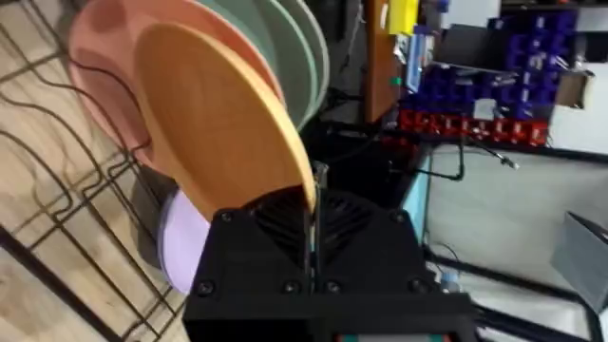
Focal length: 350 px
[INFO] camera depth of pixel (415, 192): 2.1m.
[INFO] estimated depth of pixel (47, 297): 0.3m.
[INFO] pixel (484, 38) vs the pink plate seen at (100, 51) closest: The pink plate seen at (100, 51).
